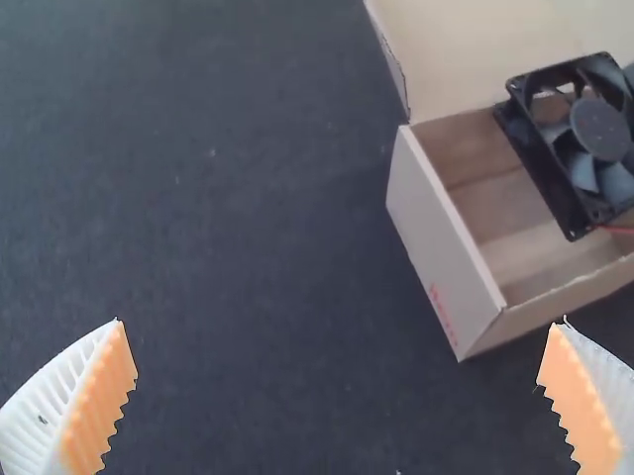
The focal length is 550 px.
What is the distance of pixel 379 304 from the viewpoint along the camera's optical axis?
0.357 metres

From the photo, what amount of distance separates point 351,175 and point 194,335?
6.45 inches

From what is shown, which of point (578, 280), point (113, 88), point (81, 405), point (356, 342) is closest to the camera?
point (81, 405)

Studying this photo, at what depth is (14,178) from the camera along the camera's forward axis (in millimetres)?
393

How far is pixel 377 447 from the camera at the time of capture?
0.312 meters

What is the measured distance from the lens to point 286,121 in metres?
0.428

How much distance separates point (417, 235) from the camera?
34.5 centimetres

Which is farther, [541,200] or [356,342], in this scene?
[541,200]

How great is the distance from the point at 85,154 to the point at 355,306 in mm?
256

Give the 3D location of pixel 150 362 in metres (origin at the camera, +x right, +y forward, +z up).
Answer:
(-0.124, 0.329, -0.075)

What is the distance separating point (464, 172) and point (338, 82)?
14.2 centimetres

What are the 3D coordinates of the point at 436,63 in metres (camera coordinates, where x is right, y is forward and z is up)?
(0.059, 0.321, 0.115)

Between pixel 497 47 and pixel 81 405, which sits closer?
pixel 81 405

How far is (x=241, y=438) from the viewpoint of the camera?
310mm

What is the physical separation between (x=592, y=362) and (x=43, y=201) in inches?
16.24

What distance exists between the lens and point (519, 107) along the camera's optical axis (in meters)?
0.293

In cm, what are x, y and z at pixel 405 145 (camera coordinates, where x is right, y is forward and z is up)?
(3.7, 31.4, 5.9)

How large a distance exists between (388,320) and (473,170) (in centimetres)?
12.8

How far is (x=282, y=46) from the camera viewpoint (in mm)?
474

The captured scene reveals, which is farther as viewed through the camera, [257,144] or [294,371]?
[257,144]

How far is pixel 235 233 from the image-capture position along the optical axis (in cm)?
37.7

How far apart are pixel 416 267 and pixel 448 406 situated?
96 millimetres

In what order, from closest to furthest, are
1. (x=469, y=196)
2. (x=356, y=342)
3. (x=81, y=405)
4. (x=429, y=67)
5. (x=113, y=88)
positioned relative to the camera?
(x=81, y=405) → (x=429, y=67) → (x=356, y=342) → (x=469, y=196) → (x=113, y=88)
